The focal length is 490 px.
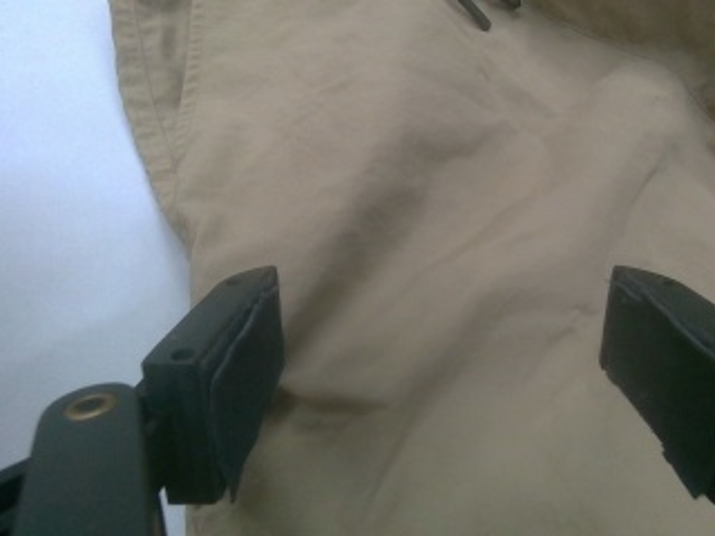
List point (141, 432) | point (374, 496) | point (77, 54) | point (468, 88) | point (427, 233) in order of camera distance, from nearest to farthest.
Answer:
point (141, 432) < point (374, 496) < point (427, 233) < point (468, 88) < point (77, 54)

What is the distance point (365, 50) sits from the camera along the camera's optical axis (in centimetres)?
19.2

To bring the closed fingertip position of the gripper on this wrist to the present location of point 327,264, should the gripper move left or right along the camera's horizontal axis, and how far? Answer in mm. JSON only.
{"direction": "left", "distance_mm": 27}

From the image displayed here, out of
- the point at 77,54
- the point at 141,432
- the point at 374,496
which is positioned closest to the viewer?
the point at 141,432

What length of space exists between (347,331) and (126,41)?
159 mm

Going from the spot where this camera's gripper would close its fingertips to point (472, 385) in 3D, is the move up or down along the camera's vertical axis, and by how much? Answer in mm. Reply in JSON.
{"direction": "down", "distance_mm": 31}

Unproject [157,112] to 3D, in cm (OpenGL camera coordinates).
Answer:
(-8.1, 6.3, -20.4)

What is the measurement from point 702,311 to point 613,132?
0.455 ft

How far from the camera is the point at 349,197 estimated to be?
155mm

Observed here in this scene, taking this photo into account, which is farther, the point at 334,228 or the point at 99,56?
the point at 99,56

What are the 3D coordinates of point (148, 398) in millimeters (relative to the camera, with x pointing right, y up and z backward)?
(-29, -18, -70)

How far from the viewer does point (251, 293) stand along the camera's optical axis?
90 mm

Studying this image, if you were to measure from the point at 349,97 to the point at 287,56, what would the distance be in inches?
2.13

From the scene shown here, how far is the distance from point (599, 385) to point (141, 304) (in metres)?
0.159

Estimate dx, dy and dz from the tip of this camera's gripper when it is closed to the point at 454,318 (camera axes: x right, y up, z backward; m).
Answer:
(0.013, -0.009, -0.043)

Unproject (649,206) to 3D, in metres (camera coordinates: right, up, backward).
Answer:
(0.128, 0.027, -0.203)

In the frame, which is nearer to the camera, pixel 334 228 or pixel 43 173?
pixel 334 228

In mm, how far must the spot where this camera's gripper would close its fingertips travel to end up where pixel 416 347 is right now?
44

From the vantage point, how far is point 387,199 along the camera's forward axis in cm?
16.2

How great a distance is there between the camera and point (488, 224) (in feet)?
0.581

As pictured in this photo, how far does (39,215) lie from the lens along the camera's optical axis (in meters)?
0.181

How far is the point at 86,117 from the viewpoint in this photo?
207mm

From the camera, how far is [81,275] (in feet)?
0.557

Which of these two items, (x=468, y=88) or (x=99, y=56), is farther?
(x=99, y=56)

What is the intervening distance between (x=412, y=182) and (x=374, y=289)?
0.134ft

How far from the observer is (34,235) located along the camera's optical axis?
176mm

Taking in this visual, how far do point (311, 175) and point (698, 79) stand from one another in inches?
9.05
